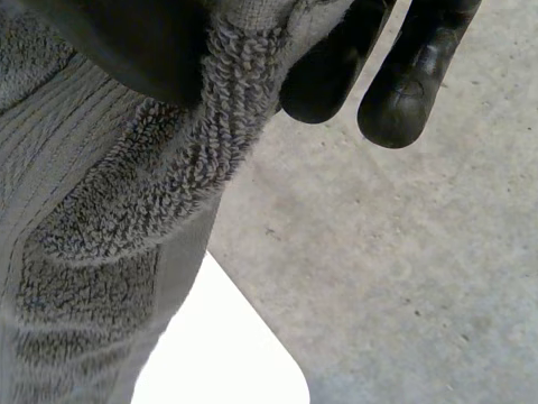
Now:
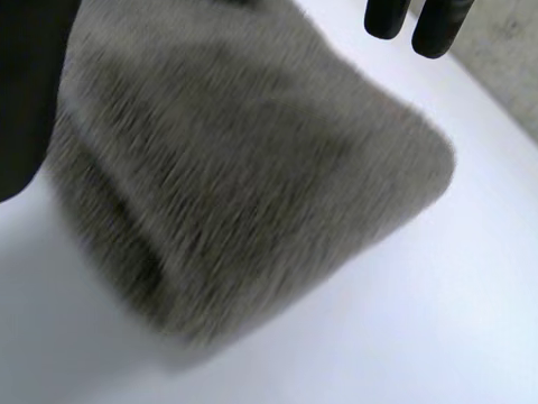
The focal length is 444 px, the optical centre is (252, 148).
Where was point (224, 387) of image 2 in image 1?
out of view
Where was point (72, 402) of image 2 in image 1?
out of view
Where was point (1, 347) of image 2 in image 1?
out of view
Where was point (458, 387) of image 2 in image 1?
out of view
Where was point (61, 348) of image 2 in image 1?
out of view
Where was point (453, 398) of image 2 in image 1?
out of view
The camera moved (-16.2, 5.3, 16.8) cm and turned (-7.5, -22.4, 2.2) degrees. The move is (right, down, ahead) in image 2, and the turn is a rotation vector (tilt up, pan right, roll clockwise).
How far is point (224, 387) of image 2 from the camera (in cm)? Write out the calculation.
Same point in image 1: out of view, so can't triangulate
Depth by eye ≈ 15.0 cm
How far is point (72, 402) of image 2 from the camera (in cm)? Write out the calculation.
Same point in image 1: out of view, so can't triangulate
Depth by eye ≈ 12.5 cm
